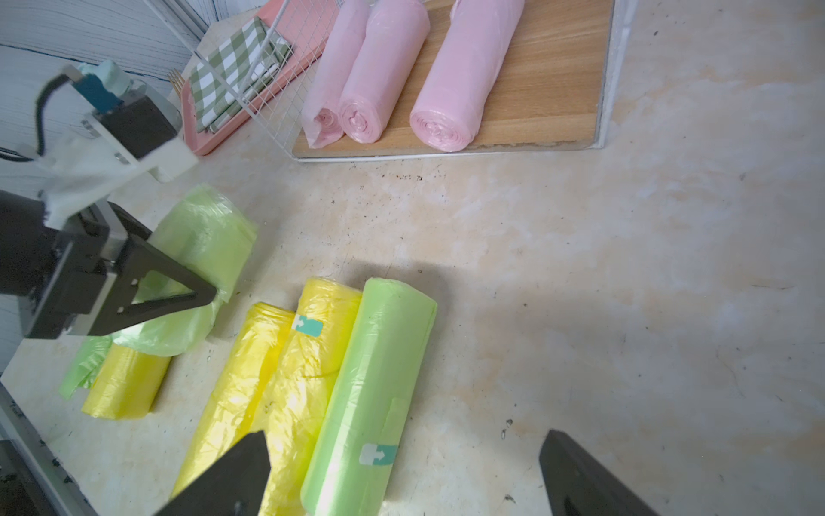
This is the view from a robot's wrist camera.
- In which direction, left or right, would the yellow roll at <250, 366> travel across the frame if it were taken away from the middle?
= left
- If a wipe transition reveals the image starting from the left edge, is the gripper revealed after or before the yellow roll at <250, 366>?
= after
